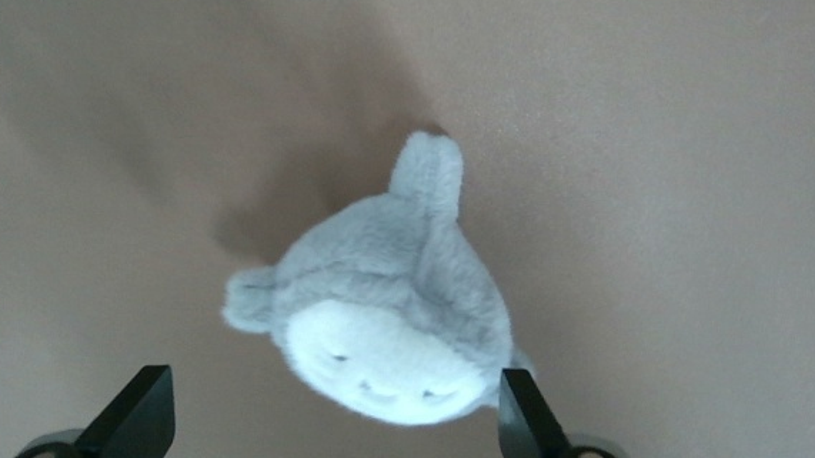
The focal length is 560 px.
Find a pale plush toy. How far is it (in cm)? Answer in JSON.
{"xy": [384, 311], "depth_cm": 16.7}
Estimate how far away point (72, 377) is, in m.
0.263
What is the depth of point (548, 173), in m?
0.226
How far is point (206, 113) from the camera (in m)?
0.217
